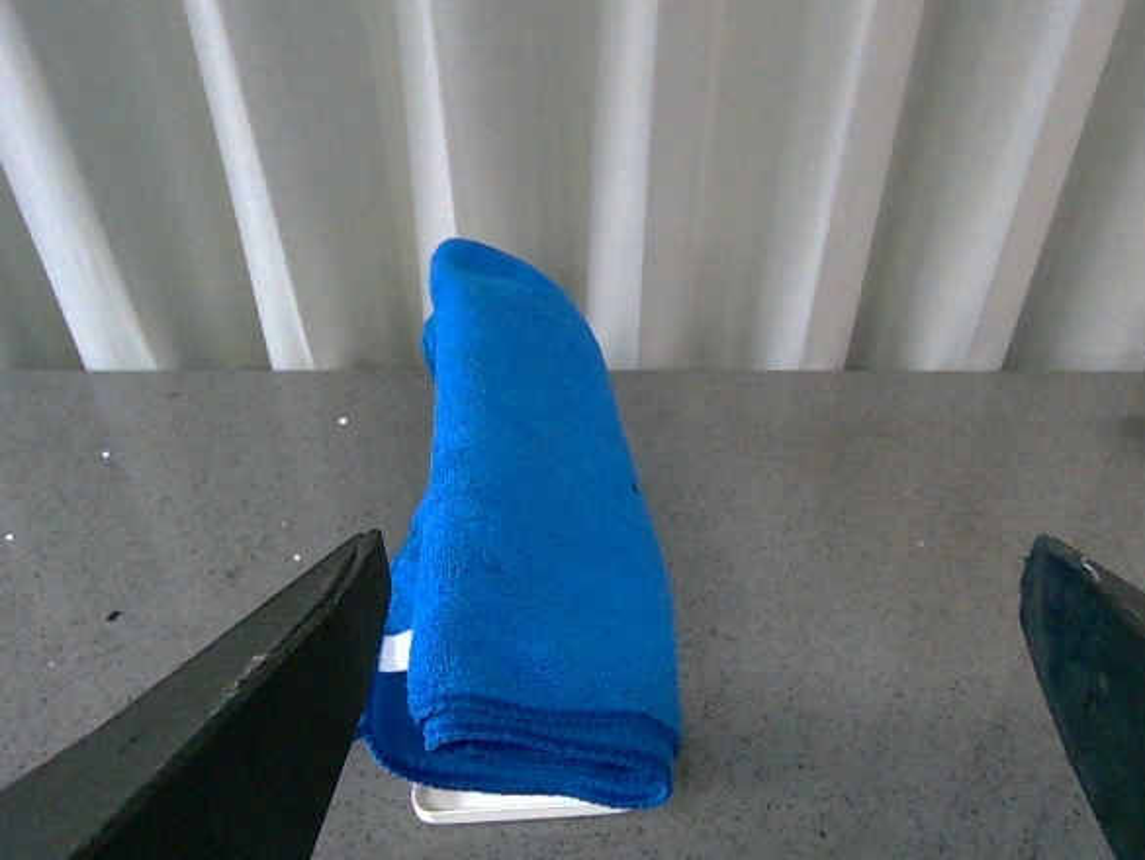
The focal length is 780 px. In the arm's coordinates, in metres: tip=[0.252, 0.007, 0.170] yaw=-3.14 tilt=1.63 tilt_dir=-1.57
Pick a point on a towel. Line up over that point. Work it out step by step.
Towel: at (529, 674)
Going straight down, the gripper lands: below the image
Offset right in the image ≈ -0.039 m
Offset up in the image ≈ 0.118 m
Image right, in the arm's axes = (cos(yaw), sin(yaw)) = (cos(-3.14), sin(-3.14)) = (-1.000, -0.002)
Image up, in the arm's axes = (-sin(yaw), cos(yaw)) = (0.002, -1.000)
Move = offset right × image right + offset up × image up = -0.039 × (-1.000, -0.002) + 0.118 × (0.002, -1.000) = (0.039, -0.118) m
Target = tip + move = (0.252, 0.007) + (0.039, -0.118) = (0.291, -0.111) m
Distance to move = √(0.039² + (-0.118)²) = 0.124 m
Lined up before the move (within 0.02 m)? 0.124 ≥ 0.02, so no
